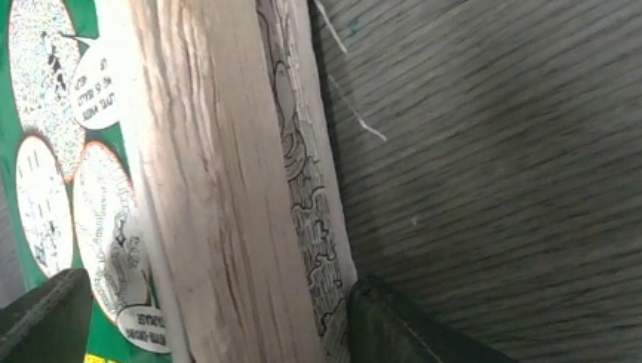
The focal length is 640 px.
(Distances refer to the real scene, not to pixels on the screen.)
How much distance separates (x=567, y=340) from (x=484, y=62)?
55mm

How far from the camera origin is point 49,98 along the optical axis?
0.157 m

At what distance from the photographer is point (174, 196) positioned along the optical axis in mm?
122

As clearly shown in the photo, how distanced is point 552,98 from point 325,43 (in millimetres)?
51

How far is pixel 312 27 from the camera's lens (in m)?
0.150

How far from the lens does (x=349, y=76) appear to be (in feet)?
0.480

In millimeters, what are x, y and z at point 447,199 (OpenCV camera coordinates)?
(25, 4, 137)

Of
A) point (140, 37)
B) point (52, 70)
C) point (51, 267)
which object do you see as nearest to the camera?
point (140, 37)

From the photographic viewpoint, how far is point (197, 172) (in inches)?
4.85

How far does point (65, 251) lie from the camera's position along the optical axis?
165 mm

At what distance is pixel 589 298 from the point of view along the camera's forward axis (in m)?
0.123

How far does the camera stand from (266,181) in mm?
131

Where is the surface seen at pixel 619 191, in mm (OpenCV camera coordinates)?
(51, 2, 118)

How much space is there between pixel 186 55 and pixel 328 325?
0.212ft

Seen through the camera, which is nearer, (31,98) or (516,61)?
(516,61)

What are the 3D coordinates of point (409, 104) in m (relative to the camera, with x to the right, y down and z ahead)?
(0.018, -0.016, 0.139)

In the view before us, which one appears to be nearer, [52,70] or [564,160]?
[564,160]

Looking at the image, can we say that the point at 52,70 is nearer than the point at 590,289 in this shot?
No

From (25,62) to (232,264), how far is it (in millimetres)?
88

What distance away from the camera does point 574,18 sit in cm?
11.9

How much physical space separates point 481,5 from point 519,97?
1.9 cm

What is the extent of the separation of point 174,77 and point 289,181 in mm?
33

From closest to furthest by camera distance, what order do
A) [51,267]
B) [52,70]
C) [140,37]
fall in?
[140,37] < [52,70] < [51,267]
